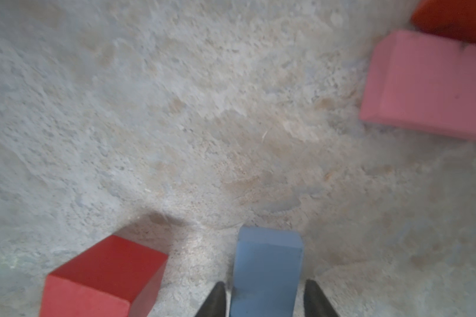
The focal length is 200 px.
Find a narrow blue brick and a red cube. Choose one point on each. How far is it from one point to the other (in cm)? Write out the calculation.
Narrow blue brick: at (268, 259), depth ~ 8.2 cm
Red cube: at (99, 295), depth ~ 7.2 cm
Difference across the image ~ 6.2 cm
Depth difference = 8.2 - 7.2 = 1.0 cm
Distance = sqrt(difference across the image**2 + depth difference**2) = sqrt(6.2**2 + 1.0**2) = 6.3 cm
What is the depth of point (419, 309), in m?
0.109
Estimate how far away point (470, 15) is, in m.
0.073
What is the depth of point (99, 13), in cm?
8.6
